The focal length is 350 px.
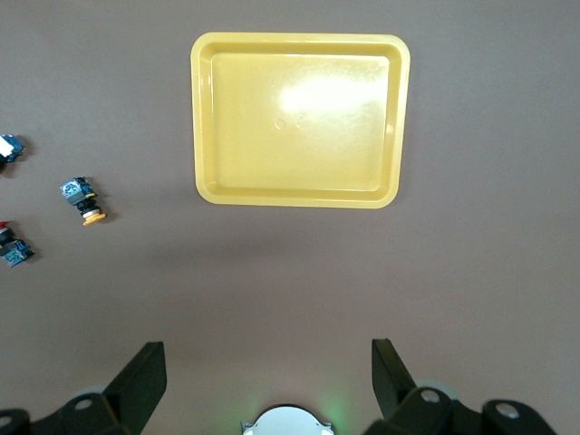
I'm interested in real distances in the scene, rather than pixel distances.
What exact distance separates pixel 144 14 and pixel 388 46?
38.0 cm

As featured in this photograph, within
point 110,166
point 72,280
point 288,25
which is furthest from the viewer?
point 72,280

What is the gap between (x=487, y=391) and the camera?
0.677 metres

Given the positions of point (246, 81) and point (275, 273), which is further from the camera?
point (275, 273)

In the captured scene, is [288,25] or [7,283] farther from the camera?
[7,283]

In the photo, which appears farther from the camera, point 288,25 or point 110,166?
point 110,166

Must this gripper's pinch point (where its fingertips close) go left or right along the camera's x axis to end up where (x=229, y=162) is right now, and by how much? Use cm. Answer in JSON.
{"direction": "left", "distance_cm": 9.5}

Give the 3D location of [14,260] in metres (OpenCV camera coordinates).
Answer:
(-0.501, 0.075, 0.628)

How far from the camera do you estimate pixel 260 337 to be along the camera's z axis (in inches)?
26.43

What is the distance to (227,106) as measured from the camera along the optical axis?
0.571 metres

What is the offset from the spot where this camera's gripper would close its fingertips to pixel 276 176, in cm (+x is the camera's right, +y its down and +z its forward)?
(-1.5, -13.2, 43.2)

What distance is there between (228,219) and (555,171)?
1.809 ft

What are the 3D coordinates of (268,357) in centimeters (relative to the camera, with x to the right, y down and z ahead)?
(-4.6, 27.0, 68.2)

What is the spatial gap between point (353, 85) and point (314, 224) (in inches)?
9.26

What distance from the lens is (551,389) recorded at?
26.30 inches

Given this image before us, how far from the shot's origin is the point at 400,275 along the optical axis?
0.627 meters

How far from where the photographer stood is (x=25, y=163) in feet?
2.009

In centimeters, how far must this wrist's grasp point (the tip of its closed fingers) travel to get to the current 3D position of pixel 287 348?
54.5

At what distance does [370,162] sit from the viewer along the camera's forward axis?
0.582 metres

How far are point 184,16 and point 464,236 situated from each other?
0.583 m

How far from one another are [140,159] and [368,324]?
0.506m

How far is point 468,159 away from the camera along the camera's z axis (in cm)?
57.1

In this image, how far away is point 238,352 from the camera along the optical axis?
68.2cm

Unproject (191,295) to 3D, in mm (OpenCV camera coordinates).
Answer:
(-189, 145, 658)

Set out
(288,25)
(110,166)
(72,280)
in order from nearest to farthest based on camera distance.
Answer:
(288,25)
(110,166)
(72,280)

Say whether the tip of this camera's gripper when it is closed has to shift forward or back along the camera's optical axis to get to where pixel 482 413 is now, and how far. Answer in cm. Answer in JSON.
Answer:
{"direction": "back", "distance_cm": 6.4}

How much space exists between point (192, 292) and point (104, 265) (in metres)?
0.172
